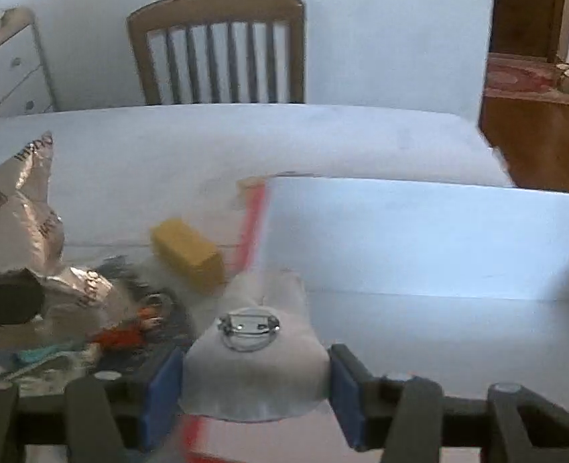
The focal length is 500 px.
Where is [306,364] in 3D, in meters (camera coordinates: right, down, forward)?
(0.006, 0.037, 0.135)

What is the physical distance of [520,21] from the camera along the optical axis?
2.62 meters

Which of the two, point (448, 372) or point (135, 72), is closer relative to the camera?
point (448, 372)

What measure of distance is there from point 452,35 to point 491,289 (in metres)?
1.09

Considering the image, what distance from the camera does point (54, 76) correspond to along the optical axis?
1.35 m

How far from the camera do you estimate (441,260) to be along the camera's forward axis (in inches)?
14.77

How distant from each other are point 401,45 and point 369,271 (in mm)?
1078

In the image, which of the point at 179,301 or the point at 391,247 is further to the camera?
the point at 179,301

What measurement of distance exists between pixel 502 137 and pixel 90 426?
232.9 centimetres

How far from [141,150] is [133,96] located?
0.89 metres

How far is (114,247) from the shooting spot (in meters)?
0.47

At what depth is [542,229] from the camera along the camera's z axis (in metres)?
0.34

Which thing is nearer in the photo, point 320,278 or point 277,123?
point 320,278

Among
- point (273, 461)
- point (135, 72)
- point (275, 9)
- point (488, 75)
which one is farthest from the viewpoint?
point (488, 75)

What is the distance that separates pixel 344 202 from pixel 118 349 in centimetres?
20.8

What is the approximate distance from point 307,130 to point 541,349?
39.0 centimetres

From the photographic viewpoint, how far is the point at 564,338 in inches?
14.00

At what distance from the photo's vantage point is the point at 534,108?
7.673ft

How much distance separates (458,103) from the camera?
138.5 cm

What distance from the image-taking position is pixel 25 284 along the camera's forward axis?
16.1cm

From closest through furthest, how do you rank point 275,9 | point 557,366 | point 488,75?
point 557,366, point 275,9, point 488,75

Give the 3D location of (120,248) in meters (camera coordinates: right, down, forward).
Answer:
(-0.160, 0.016, 0.469)

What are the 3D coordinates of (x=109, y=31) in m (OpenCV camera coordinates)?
(-0.487, -0.566, 1.268)
